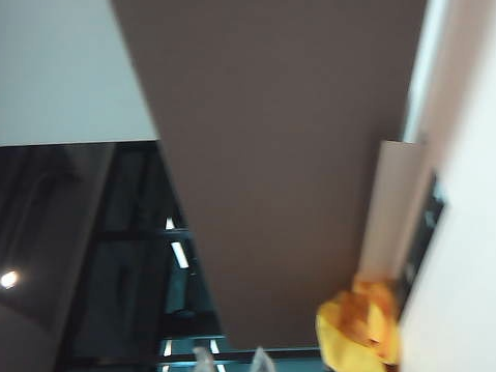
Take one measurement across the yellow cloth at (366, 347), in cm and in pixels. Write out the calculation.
Physical size ≈ 13.5 cm
Opposite edges: (321, 350), (398, 345)
Size in pixels = sqrt((398 - 321)^2 + (350 - 345)^2) = 77 px
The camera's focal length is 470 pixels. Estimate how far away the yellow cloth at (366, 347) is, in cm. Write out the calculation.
Depth = focal length * physical size / size in pixels = 470 * 13.5 / 77 = 82.4 cm
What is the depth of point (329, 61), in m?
0.516
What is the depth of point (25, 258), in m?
3.334
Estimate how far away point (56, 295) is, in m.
3.230
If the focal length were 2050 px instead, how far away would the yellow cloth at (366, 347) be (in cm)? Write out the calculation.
Depth = focal length * physical size / size in pixels = 2050 * 13.5 / 77 = 359.4 cm
